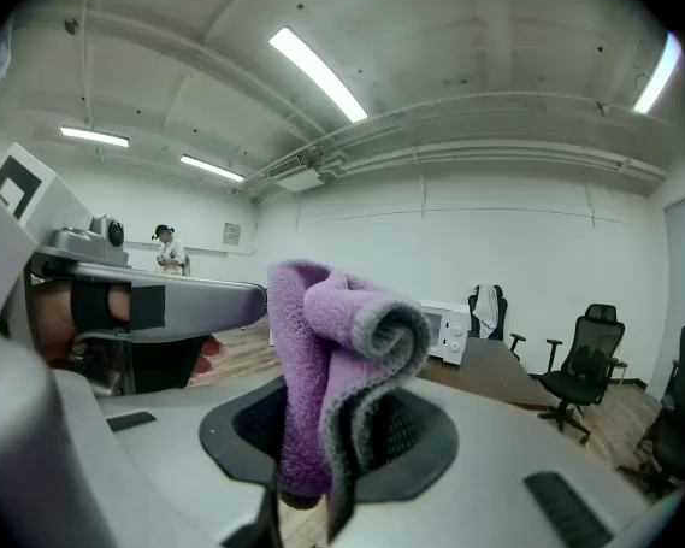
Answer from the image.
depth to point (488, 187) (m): 2.01
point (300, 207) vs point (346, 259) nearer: point (346, 259)
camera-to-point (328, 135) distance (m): 2.16
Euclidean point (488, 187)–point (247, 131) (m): 3.92
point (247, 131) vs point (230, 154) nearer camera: point (247, 131)
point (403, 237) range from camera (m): 2.67
